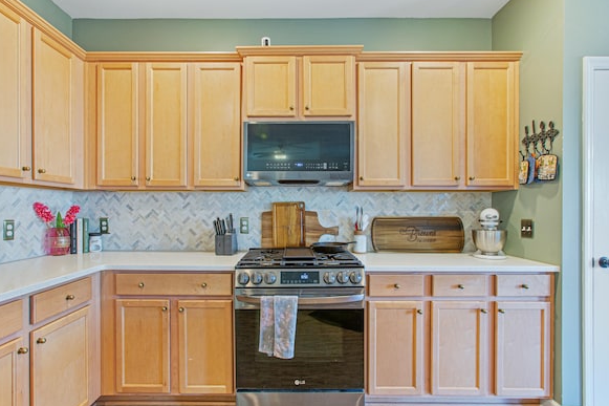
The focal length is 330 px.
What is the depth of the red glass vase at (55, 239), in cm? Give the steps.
Endpoints: (57, 227), (57, 255)
Physical span ≈ 21.2 cm
Apparent span = 255 - 227 = 28 px
Distance from the camera = focal length × physical span / apparent span = 330 × 21.2 / 28 = 249.9 cm
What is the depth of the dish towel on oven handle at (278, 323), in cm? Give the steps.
Endpoints: (279, 295), (277, 358)
Physical span ≈ 37.3 cm
Apparent span = √((279 - 277)² + (358 - 295)²) = 63 px
Distance from the camera = focal length × physical span / apparent span = 330 × 37.3 / 63 = 195.4 cm
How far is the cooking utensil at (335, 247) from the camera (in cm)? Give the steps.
Endpoints: (311, 244), (352, 244)
Physical span ≈ 31.8 cm
Apparent span = 352 - 311 = 41 px
Distance from the camera = focal length × physical span / apparent span = 330 × 31.8 / 41 = 256.0 cm
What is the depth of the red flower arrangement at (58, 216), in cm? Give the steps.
Endpoints: (32, 208), (80, 211)
Physical span ≈ 35.2 cm
Apparent span = √((80 - 32)² + (211 - 208)²) = 48 px
Distance from the camera = focal length × physical span / apparent span = 330 × 35.2 / 48 = 242.0 cm
